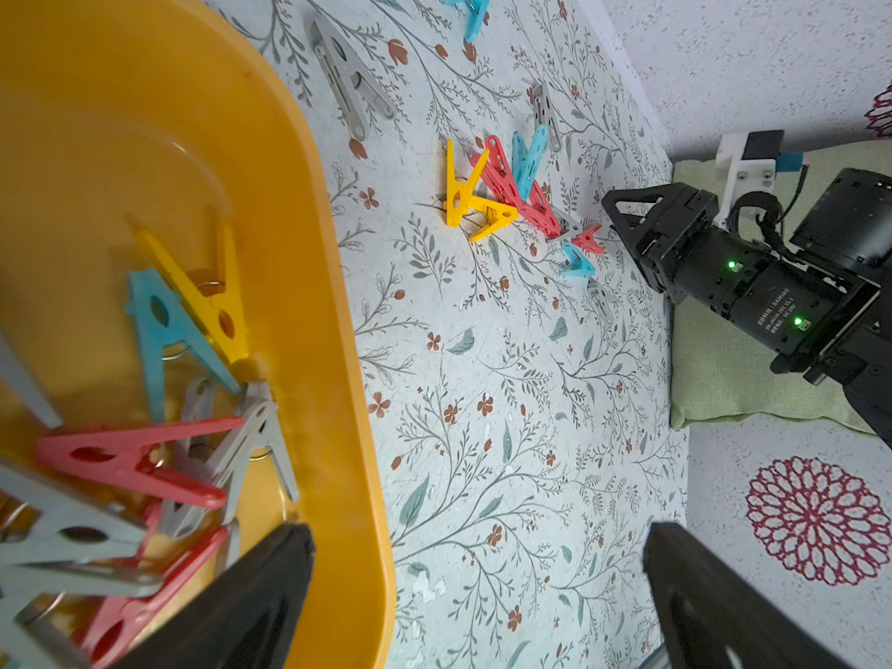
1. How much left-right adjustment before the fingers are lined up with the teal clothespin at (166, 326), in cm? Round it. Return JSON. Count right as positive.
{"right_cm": -12}
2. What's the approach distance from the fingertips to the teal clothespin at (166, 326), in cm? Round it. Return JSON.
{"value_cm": 7}
